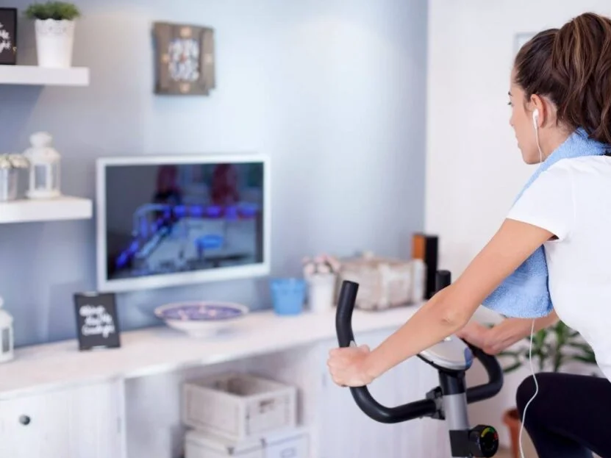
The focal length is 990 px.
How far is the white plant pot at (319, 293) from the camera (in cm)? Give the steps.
Edges: (320, 273), (320, 313)
True size ≈ 15.1 cm
Size in pixels = 313 - 273 = 40 px
Distance from the camera = focal length · true size / size in pixels = 990 · 15.1 / 40 = 373.7 cm
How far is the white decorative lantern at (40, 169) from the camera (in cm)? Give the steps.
Edges: (40, 131), (45, 198)
True size ≈ 20.2 cm
Size in pixels = √((45 - 40)² + (198 - 131)²) = 67 px
Distance from the camera = focal length · true size / size in pixels = 990 · 20.2 / 67 = 298.5 cm
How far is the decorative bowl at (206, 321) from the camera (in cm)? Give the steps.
Edges: (154, 313), (247, 313)
True size ≈ 31.5 cm
Size in pixels = 247 - 154 = 93 px
Distance from the camera = focal length · true size / size in pixels = 990 · 31.5 / 93 = 335.3 cm
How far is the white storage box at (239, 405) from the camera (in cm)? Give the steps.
Edges: (181, 405), (297, 405)
True size ≈ 39.5 cm
Size in pixels = 297 - 181 = 116 px
Distance from the camera = focal length · true size / size in pixels = 990 · 39.5 / 116 = 337.1 cm
